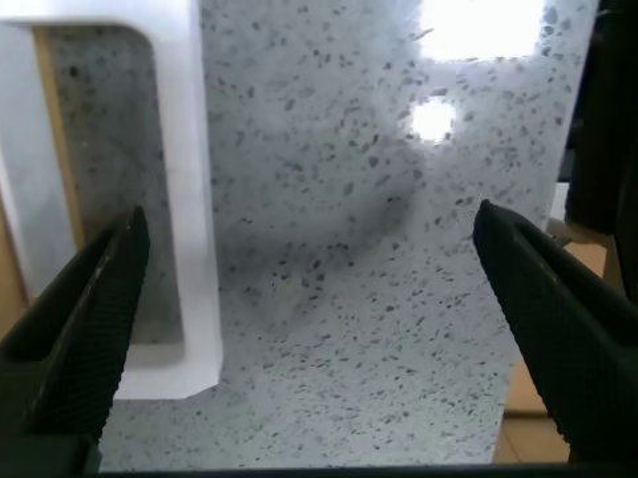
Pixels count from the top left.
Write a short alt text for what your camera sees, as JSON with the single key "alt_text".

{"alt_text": "A robot gripper's two fingers above a shiny speckled surface, with a rounded frame-like object at the left."}

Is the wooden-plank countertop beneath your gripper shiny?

It's shiny, but speckled stone-like, not wooden planks.

the depth at pixel (114, 207)? Roughly is fine.

As far as I can tell, pixel (114, 207) is 17 centimetres from the camera.

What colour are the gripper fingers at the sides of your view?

The gripper fingers are black.

Depth reading at the point seen at (180, 199)? Roughly is fine.

The point seen at (180, 199) has a depth from the camera of 13 centimetres.

